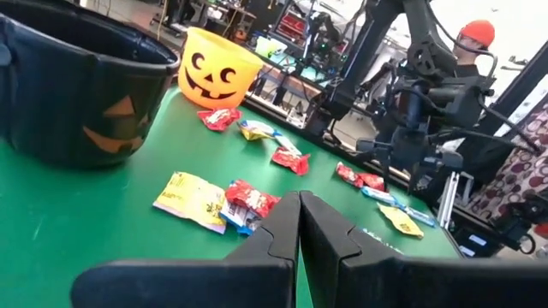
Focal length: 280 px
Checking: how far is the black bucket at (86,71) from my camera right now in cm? 22.1 cm
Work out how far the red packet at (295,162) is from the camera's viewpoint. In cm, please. 55.2 cm
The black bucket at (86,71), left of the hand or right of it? Left
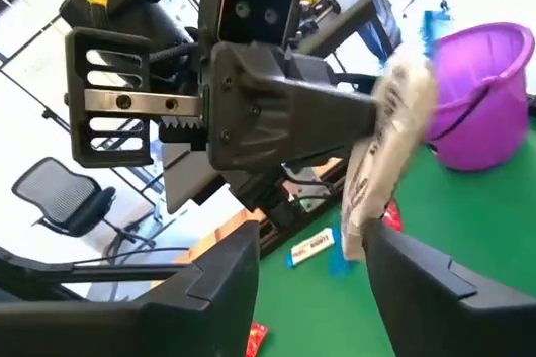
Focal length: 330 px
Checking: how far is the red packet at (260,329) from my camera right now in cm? 43.8 cm
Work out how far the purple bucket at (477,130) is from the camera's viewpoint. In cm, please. 36.1 cm
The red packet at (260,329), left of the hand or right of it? Left
